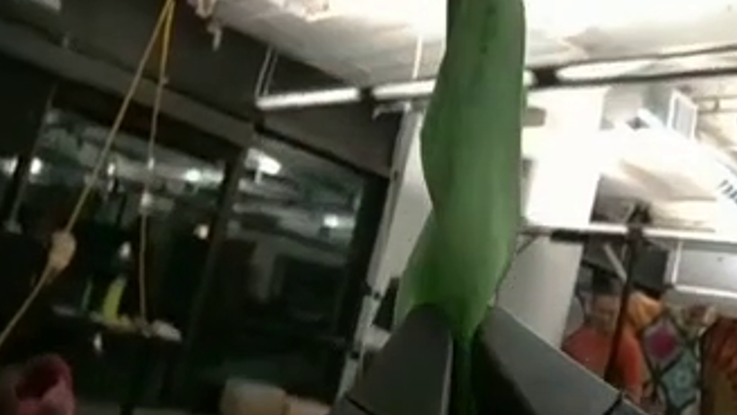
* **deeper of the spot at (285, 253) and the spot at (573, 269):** spot at (285, 253)
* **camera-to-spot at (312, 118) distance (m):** 5.45
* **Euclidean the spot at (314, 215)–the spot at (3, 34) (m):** 2.32
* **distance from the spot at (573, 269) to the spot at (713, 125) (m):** 1.30
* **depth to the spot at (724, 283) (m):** 4.93
